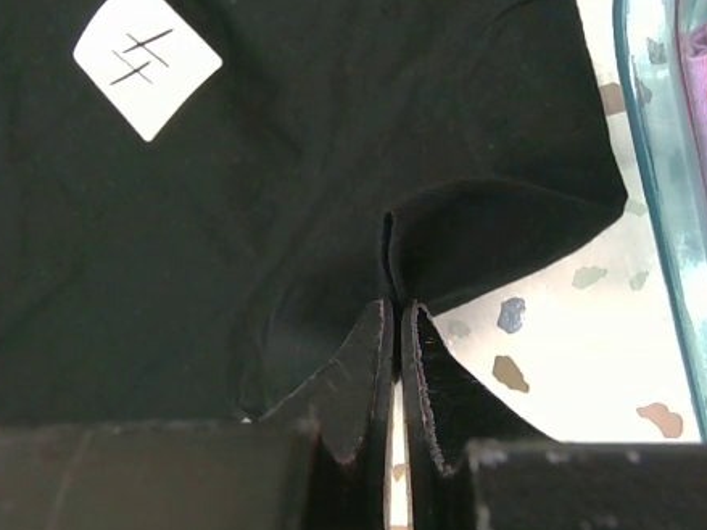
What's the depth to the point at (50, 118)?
about 12.5 in
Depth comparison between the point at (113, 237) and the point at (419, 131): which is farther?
the point at (113, 237)
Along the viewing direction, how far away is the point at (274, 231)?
about 11.1 in
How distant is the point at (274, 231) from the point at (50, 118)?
about 5.2 in
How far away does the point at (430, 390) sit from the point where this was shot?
about 3.6 in
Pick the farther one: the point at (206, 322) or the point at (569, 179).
the point at (206, 322)
